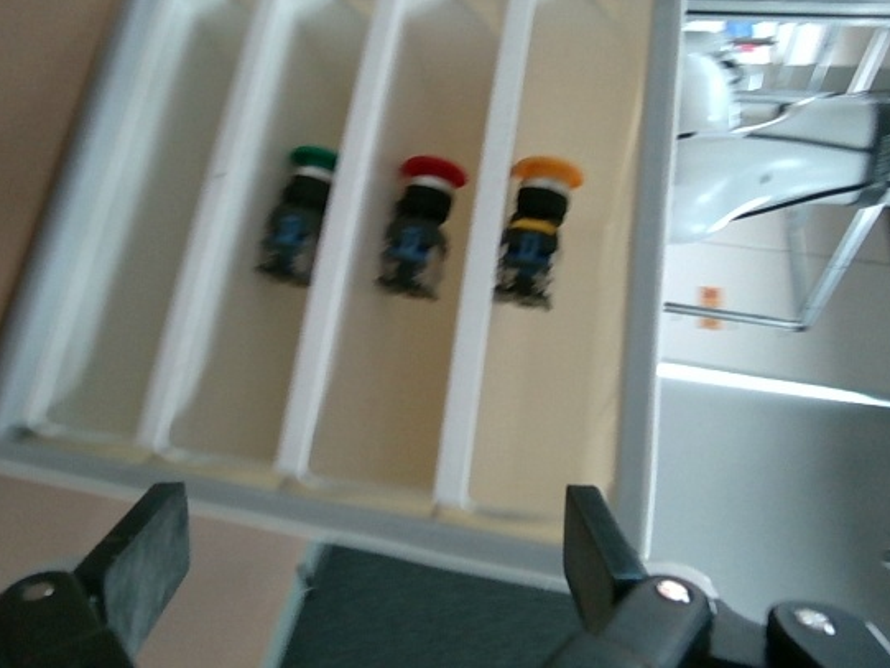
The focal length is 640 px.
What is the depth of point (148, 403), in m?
0.28
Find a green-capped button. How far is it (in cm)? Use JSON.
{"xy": [300, 216], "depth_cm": 35.9}
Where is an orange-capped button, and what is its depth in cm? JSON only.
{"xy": [537, 232], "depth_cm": 33.1}
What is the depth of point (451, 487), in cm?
23.9
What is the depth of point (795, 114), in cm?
62.4
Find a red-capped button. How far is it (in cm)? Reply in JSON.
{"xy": [420, 222], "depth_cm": 35.5}
